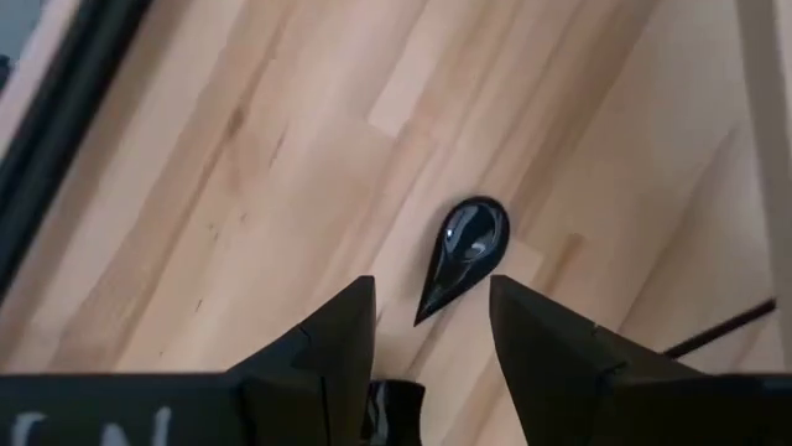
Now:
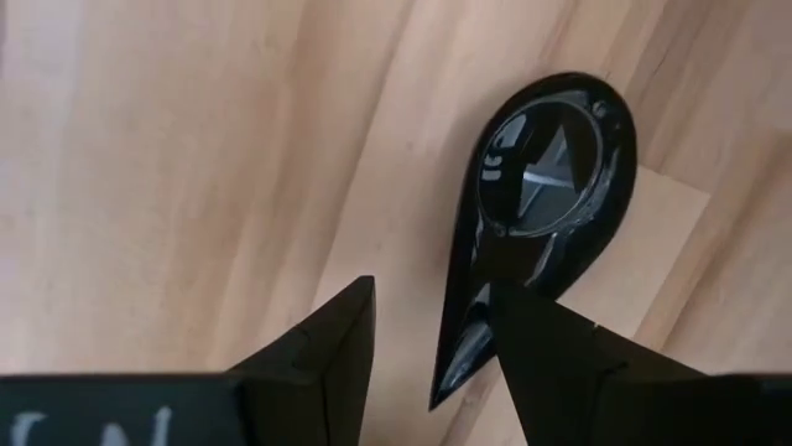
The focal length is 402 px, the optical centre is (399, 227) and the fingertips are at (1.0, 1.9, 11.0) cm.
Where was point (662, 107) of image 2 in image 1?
[523, 213]
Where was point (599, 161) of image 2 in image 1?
[495, 233]
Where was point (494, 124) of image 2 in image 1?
[453, 211]
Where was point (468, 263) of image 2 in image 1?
[439, 267]
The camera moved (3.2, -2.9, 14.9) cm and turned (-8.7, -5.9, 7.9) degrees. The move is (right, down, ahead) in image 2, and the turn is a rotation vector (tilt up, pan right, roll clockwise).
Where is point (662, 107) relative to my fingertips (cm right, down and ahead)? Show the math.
Same point in image 1: (523, 213)
Lens distortion: small
Without the rotation = (523, 213) rotated by (8.7, 5.9, -7.9) degrees = (565, 128)
Disparity in x = 565 − 662 = -97 px
Pixels from centre = 565 − 399 = 166 px
Depth = (focal length × move right − pixels from centre × move ahead) / disparity = (402 × 3.2 − 166 × 14.9) / (-97) = (1286.4 − 2473.4) / (-97) = -1187 / (-97) = 12.2 cm
Right of the camera = (x − centre x) × depth / focal length = (662 − 399) × 12.2 / 402 = 8.0 cm
Down from the camera = (y − centre y) × depth / focal length = (107 − 227) × 12.2 / 402 = -3.6 cm
Offset = (right, down, depth) − fingertips = (8.0, -3.6, 12.2) − (1.0, 1.9, 11.0) = (7.0, -5.5, 1.2) cm
Between the fingers? no
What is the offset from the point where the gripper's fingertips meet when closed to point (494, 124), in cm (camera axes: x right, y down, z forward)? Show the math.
Same point in image 1: (453, 211)
Lens distortion: small, but there's too little parallax to triangulate reliably
Depth by eye ≈ 10.2 cm
Right of the camera = (x − centre x) × depth / focal length = (494 − 399) × 10.2 / 402 = 2.4 cm
Down from the camera = (y − centre y) × depth / focal length = (124 − 227) × 10.2 / 402 = -2.6 cm
Offset = (right, down, depth) − fingertips = (2.4, -2.6, 10.2) − (1.0, 1.9, 11.0) = (1.4, -4.5, -0.8) cm
Between the fingers? no
